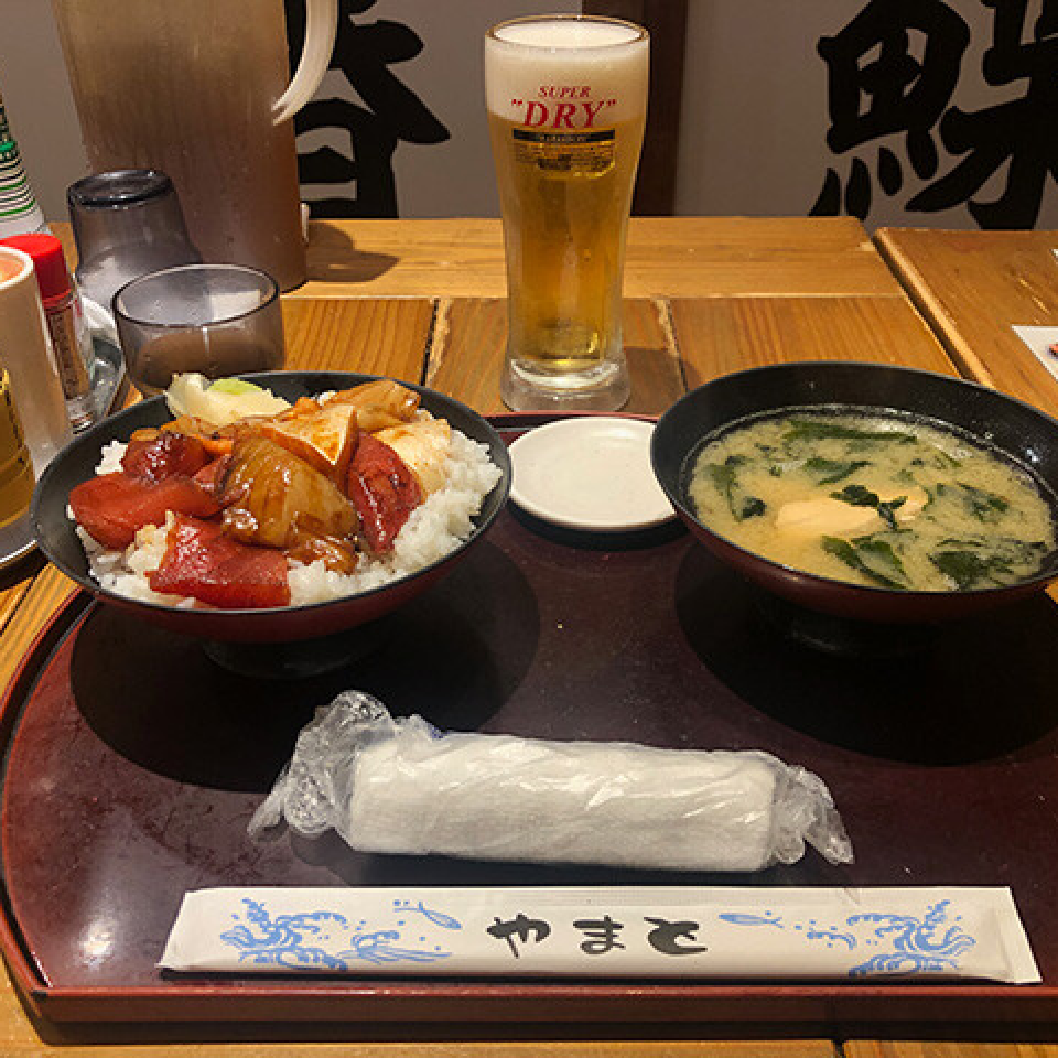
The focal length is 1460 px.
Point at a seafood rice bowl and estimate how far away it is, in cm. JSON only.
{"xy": [272, 501], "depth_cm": 45.8}
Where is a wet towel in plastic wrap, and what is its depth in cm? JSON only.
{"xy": [545, 799], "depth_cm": 40.6}
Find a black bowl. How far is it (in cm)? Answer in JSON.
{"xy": [252, 618], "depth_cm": 42.3}
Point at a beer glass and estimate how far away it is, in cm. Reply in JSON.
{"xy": [565, 201], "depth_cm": 61.2}
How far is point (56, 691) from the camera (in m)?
0.47
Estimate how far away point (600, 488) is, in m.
0.56
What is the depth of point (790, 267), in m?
0.79
